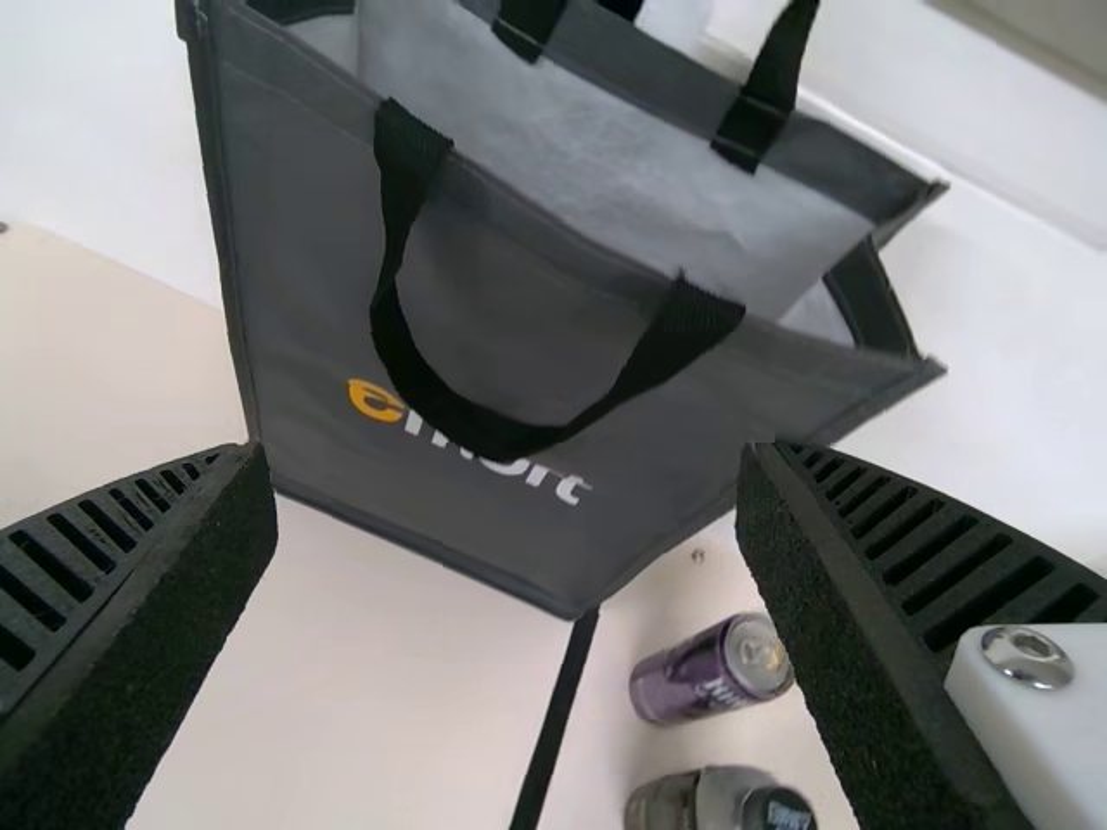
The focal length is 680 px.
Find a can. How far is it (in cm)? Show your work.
Position in the image: (732, 666)
Opposite edges: (692, 636), (722, 711)
Apparent size = √((722 − 692)² + (711 − 636)²) = 81 px
True size ≈ 5.3 cm
Depth = focal length × true size ÷ apparent size = 680 × 5.3 ÷ 81 = 44.5 cm
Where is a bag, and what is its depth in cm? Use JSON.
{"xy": [505, 320], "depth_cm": 28.8}
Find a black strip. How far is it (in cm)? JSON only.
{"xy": [540, 773], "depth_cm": 50.5}
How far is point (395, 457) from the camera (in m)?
0.442
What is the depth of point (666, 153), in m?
0.348
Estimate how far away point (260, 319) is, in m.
0.361
